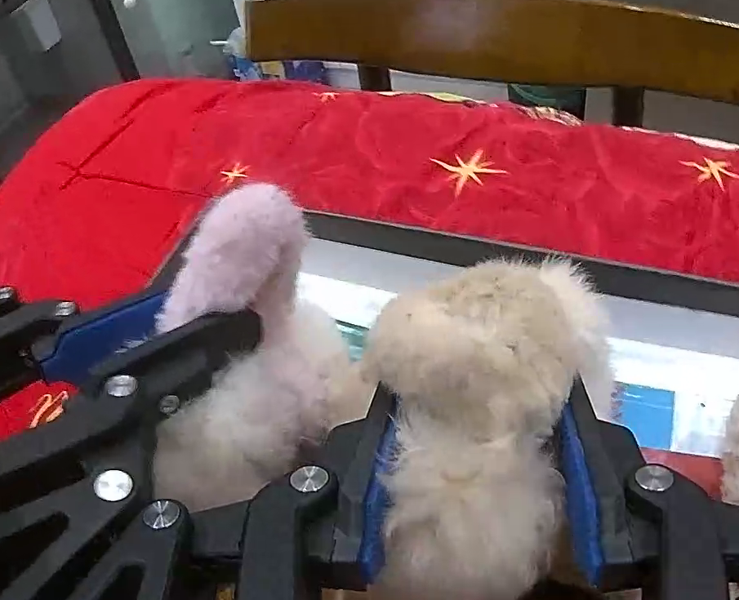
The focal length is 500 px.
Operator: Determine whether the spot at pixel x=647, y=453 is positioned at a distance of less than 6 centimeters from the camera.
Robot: no
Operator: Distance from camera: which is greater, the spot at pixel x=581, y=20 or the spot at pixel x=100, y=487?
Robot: spot at pixel x=581, y=20
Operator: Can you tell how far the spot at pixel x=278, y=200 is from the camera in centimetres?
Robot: 13.1
